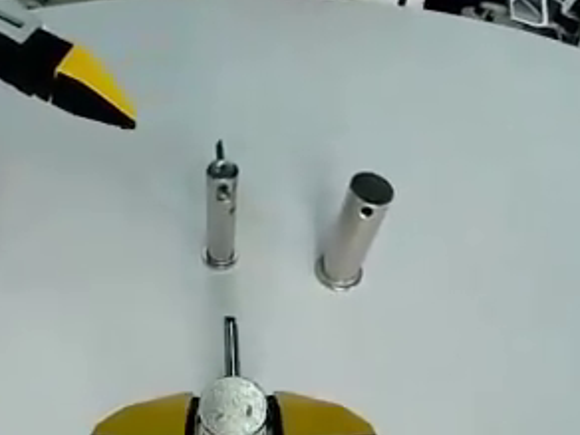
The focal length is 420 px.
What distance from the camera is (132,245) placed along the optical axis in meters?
0.214

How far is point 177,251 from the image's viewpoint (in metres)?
0.217

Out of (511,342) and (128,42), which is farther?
(128,42)

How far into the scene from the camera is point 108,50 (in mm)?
351

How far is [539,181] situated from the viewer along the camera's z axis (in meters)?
0.309

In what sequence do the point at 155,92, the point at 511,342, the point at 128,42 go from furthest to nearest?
the point at 128,42
the point at 155,92
the point at 511,342

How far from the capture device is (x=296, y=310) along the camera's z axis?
205mm

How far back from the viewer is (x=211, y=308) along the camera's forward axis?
0.651ft

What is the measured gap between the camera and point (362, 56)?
39.6cm

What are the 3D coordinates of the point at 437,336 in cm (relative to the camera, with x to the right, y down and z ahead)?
(7.9, 6.1, 20.6)

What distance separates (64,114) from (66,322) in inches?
7.04

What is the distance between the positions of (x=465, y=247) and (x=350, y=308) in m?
0.093

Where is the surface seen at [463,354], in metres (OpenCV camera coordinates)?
(0.094, 0.071, 0.200)

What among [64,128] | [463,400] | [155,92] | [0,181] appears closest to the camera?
[463,400]

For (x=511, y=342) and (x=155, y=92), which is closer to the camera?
(x=511, y=342)

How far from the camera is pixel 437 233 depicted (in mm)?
253

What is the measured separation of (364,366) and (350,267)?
49mm

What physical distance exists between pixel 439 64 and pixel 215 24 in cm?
24.4

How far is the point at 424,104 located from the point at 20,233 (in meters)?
0.330

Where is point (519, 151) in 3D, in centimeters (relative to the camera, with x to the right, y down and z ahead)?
(20.7, -5.5, 33.1)

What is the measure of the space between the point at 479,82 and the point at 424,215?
9.25 inches

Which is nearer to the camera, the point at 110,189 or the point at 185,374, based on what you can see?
the point at 185,374

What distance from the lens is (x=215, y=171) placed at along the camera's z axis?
171 mm
